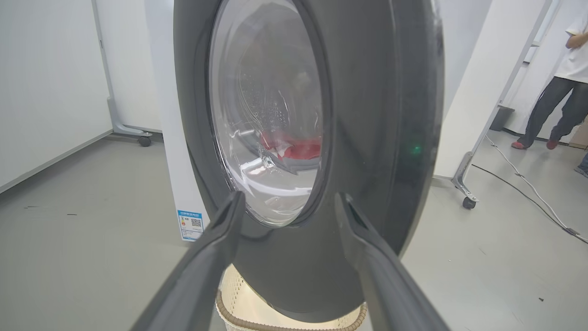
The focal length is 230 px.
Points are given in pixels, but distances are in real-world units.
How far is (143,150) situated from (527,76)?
3.73 meters

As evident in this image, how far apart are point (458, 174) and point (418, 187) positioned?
1.31m

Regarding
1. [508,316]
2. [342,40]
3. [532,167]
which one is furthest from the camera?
[532,167]

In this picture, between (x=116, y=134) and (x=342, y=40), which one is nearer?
(x=342, y=40)

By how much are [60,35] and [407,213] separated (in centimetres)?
123.3

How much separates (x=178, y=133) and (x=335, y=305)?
1.500ft

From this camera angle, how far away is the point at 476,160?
1.68 m

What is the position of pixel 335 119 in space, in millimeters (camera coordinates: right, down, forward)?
(24, -26, 134)

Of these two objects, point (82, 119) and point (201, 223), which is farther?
point (82, 119)

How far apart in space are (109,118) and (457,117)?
1637mm

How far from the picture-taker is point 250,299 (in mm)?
528

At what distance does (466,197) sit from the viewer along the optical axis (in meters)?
1.08

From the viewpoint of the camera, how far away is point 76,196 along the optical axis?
0.78 m

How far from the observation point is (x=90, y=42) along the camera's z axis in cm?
91.0

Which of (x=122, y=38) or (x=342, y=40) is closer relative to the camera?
(x=342, y=40)

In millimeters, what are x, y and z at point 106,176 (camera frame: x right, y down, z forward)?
(-774, 44, 910)

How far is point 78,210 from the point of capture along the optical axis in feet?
2.37

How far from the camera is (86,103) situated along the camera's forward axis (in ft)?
3.12

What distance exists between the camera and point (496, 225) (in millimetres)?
967

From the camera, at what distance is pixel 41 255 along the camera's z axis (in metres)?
0.55

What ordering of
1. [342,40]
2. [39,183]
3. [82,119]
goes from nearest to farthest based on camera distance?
[342,40], [39,183], [82,119]

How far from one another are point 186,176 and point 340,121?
0.49 meters

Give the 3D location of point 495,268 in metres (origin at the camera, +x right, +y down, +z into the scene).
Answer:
(0.697, 0.354, 0.736)
